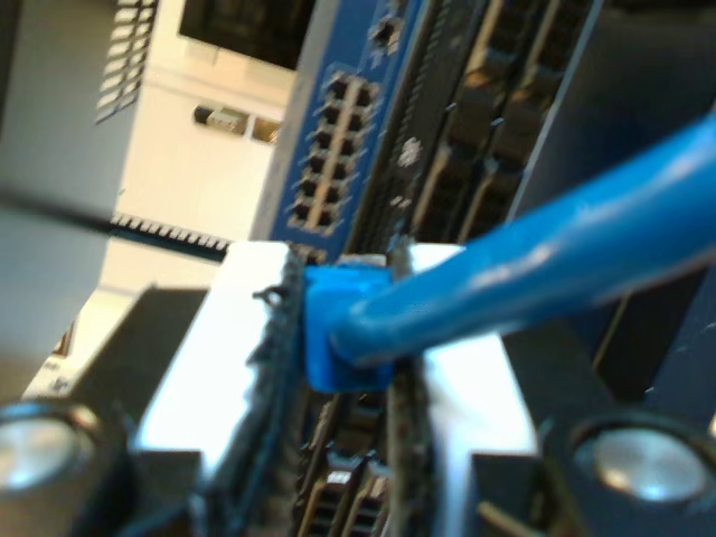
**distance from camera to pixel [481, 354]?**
7.9 cm

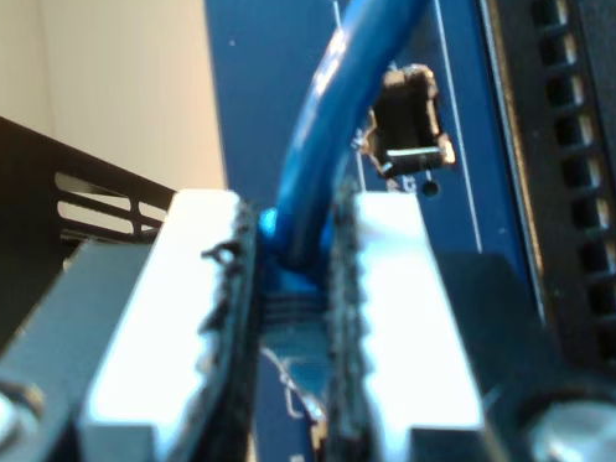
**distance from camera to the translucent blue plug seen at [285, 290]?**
10.3 cm

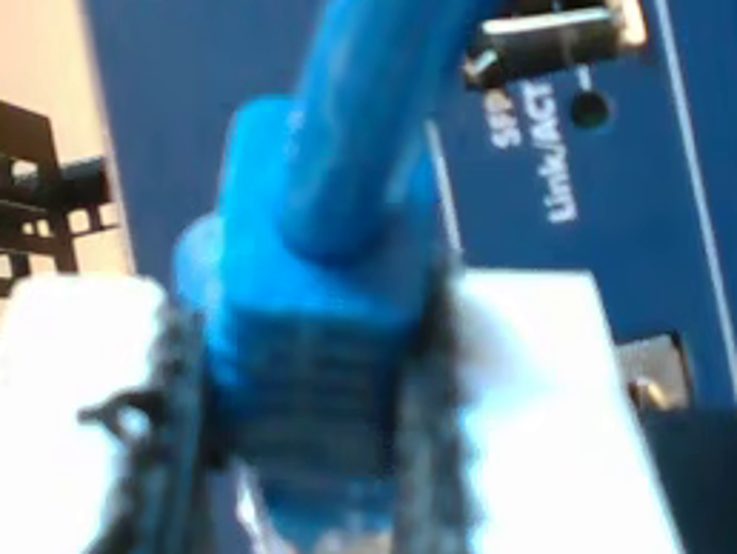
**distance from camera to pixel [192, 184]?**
11.6 cm

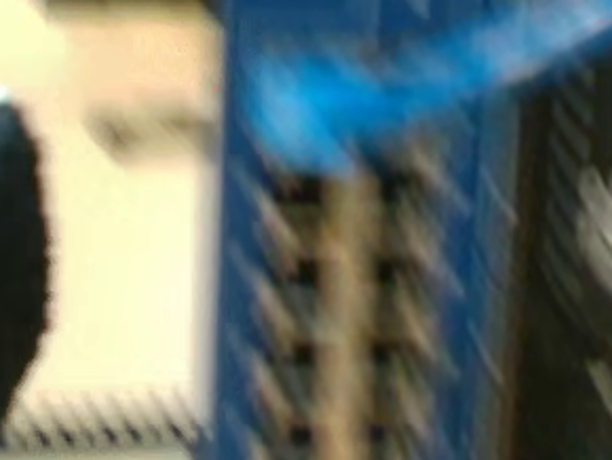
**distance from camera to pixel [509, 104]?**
19.4 cm

